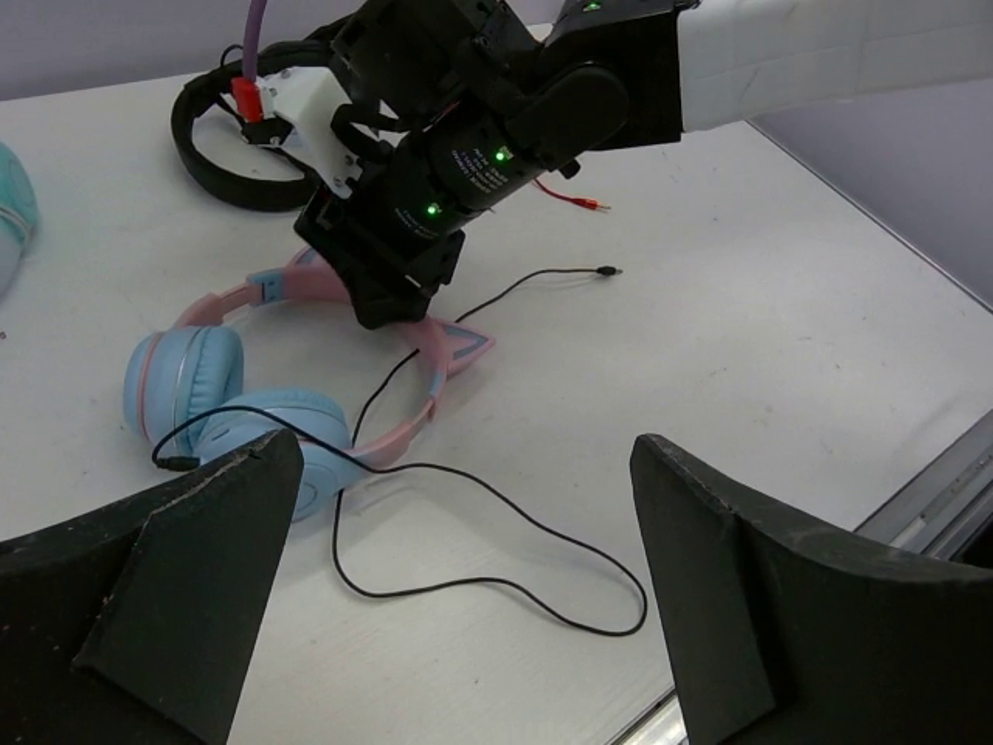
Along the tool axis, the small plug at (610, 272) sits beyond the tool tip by 13.6 inches.
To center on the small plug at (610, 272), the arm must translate right.
